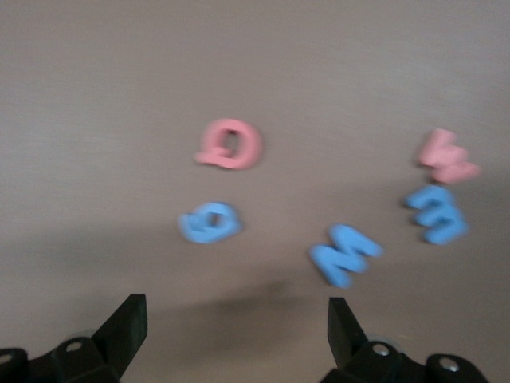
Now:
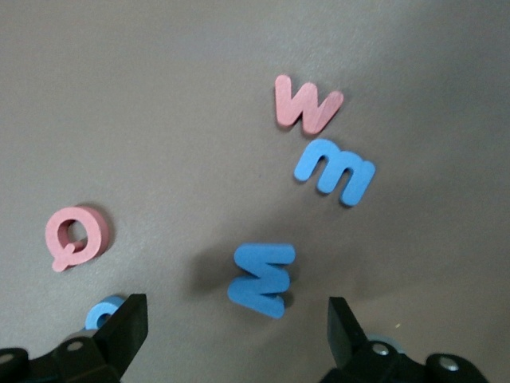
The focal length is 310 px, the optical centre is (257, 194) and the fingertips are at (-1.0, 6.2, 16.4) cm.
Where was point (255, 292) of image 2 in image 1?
[330, 260]
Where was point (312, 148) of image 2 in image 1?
[433, 191]
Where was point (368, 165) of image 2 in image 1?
[465, 225]
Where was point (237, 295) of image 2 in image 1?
[318, 255]
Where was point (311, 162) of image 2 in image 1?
[424, 199]
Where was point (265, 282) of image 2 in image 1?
[342, 258]
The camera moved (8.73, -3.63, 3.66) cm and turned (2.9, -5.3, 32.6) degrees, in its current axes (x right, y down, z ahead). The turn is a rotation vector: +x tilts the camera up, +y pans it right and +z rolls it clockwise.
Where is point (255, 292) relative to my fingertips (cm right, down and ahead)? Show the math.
Same point in image 1: (330, 260)
Lens distortion: small
With the camera's turn undone = (330, 260) rotated by (-2.9, 5.3, -32.6) degrees = (390, 218)
Shift in x = 390 - 255 = 135 px
Pixels from centre = 390 - 257 = 133 px
Depth = (focal length * move right - pixels from centre * move ahead) / shift = (310 * 8.73 - 133 * 3.66) / 135 = (2706.3 - 486.78) / 135 = 2219.52 / 135 = 16.4 cm
Right of the camera = (x - centre x) * depth / focal length = (255 - 257) * 16.4 / 310 = -0.1 cm
Down from the camera = (y - centre y) * depth / focal length = (292 - 194) * 16.4 / 310 = 5.2 cm
Offset = (right, down, depth) - fingertips = (-0.1, 5.2, 16.4) - (-1.0, 6.2, 16.4) = (0.9, -1.0, 0.0) cm
Is that point where the fingertips would close? maybe
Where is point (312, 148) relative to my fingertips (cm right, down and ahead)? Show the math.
Same point in image 1: (433, 191)
Lens distortion: small
With the camera's turn undone = (433, 191) rotated by (-2.9, 5.3, -32.6) degrees = (443, 99)
Shift in x = 443 - 312 = 131 px
Pixels from centre = 443 - 257 = 186 px
Depth = (focal length * move right - pixels from centre * move ahead) / shift = (310 * 8.73 - 186 * 3.66) / 131 = (2706.3 - 680.76) / 131 = 2025.54 / 131 = 15.5 cm
Right of the camera = (x - centre x) * depth / focal length = (312 - 257) * 15.5 / 310 = 2.8 cm
Down from the camera = (y - centre y) * depth / focal length = (148 - 194) * 15.5 / 310 = -2.3 cm
Offset = (right, down, depth) - fingertips = (2.8, -2.3, 15.5) - (-1.0, 6.2, 16.4) = (3.8, -8.5, -0.9) cm
Is that point where the fingertips would close? no
